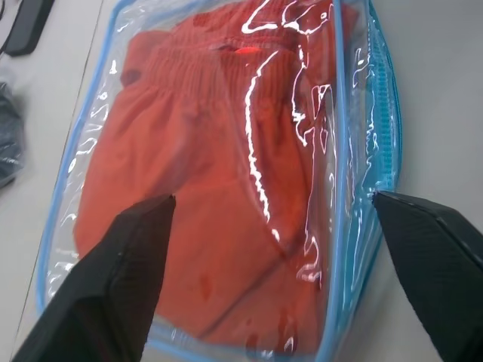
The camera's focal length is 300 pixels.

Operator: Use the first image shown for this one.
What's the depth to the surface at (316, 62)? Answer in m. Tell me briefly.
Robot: 0.149 meters from the camera.
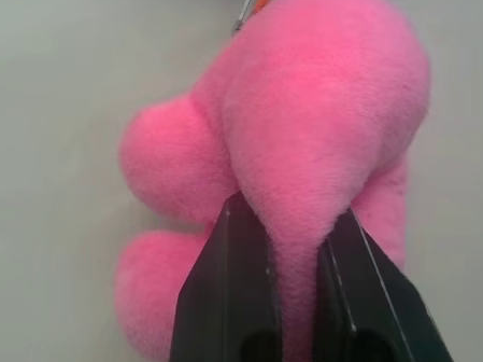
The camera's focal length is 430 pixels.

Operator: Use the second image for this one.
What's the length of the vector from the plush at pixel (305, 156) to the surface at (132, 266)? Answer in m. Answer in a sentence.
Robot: My estimate is 0.051 meters.
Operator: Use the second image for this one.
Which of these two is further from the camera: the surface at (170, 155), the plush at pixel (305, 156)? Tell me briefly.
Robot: Looks like the surface at (170, 155).
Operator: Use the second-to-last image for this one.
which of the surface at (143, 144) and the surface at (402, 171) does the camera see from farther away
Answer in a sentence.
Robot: The surface at (143, 144) is the farther one.
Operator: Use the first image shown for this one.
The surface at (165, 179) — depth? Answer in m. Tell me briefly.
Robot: Looks like 0.157 meters.
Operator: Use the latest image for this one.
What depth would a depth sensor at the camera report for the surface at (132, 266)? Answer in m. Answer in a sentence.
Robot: That's 0.097 meters.
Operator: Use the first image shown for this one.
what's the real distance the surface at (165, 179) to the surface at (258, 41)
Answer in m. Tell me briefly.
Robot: About 0.090 meters, straight-line.
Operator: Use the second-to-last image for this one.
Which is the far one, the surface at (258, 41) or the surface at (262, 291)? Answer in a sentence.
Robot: The surface at (258, 41) is the more distant one.
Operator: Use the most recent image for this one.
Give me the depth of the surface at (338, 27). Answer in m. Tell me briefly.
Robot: Roughly 0.080 meters from the viewpoint.
